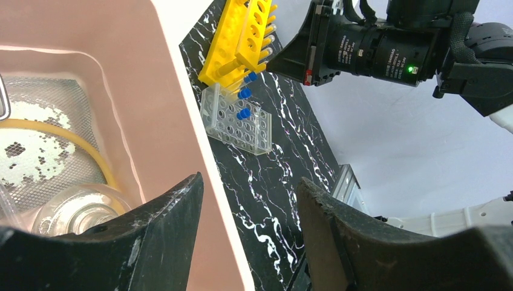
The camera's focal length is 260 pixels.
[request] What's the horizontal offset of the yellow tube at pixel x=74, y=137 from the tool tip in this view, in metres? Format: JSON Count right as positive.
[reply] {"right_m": -0.171}
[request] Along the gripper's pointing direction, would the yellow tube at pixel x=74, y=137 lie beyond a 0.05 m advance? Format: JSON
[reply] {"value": true}
